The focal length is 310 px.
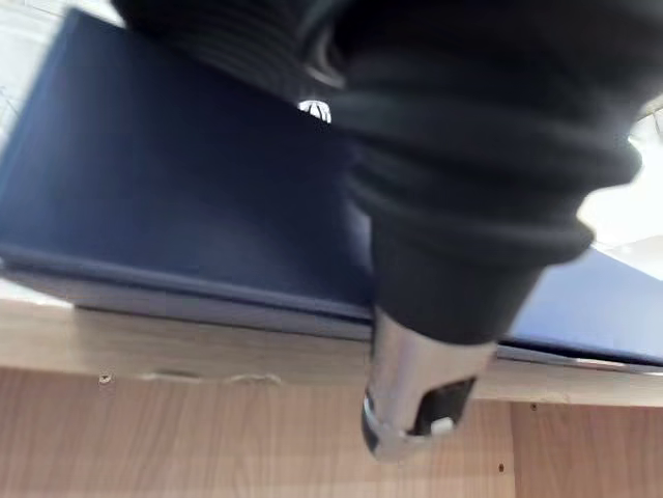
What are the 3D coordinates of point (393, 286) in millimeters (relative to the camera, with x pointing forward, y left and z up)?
(68, -12, -6)

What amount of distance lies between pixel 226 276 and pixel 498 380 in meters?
0.139

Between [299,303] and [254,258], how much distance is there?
0.015 metres

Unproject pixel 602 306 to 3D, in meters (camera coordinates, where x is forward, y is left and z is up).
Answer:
(0.136, -0.115, -0.022)

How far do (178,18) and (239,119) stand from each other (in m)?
0.031

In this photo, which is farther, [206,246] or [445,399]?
[445,399]

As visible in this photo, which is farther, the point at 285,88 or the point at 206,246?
the point at 285,88

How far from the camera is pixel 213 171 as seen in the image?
6.2 cm

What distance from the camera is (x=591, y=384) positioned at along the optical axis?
0.167 m

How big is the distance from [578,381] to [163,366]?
19.4 cm

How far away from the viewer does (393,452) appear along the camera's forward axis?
0.103 m

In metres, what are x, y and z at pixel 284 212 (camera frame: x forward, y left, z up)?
(0.065, 0.012, 0.009)

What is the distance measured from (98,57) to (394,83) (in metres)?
0.059

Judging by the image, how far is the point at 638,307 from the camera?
0.151 meters

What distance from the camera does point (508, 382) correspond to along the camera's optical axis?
0.482 ft

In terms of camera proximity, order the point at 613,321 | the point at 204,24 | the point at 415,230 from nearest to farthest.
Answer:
1. the point at 415,230
2. the point at 204,24
3. the point at 613,321

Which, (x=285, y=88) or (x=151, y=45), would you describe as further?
(x=285, y=88)

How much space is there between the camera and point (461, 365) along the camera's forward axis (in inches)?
3.07

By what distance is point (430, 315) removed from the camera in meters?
0.067

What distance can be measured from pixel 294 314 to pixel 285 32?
0.218 feet

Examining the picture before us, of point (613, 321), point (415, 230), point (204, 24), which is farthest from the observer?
point (613, 321)

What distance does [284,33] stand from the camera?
73 millimetres

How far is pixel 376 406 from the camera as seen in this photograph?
0.094 meters
